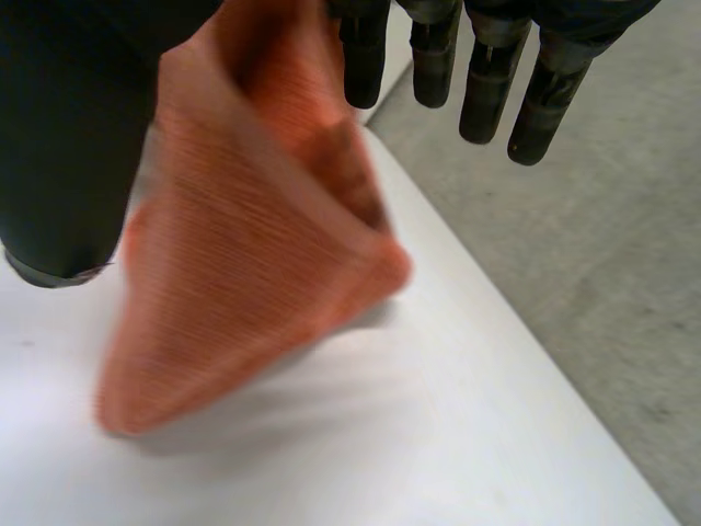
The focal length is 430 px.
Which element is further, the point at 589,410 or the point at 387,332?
the point at 589,410

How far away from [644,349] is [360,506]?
52.0cm

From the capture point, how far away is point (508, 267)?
75.3 centimetres

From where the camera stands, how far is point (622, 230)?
2.081ft

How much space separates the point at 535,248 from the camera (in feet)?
2.378

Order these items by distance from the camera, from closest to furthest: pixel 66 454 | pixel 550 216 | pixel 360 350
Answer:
1. pixel 66 454
2. pixel 360 350
3. pixel 550 216

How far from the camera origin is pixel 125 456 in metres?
0.231

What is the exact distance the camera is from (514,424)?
1.539ft

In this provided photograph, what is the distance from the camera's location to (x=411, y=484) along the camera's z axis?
0.323 metres

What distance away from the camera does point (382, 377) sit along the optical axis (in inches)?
15.42

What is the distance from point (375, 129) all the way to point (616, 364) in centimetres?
68.0

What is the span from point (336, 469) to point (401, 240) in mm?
394

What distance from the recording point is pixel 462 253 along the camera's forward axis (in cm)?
78.1

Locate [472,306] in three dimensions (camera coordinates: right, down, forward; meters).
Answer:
(0.185, 0.069, 0.632)

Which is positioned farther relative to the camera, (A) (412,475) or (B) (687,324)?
(B) (687,324)

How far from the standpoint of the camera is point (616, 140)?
65.1 centimetres

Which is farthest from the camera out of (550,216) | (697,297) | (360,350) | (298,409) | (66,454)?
(550,216)

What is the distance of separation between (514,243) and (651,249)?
0.201 m

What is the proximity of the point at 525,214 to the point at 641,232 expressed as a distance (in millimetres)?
175

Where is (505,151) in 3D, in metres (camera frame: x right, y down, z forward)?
(0.287, -0.195, 0.778)

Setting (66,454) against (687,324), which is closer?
(66,454)

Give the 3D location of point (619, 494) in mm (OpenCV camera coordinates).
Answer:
(322, 278, 505)

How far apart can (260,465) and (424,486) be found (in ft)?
0.457
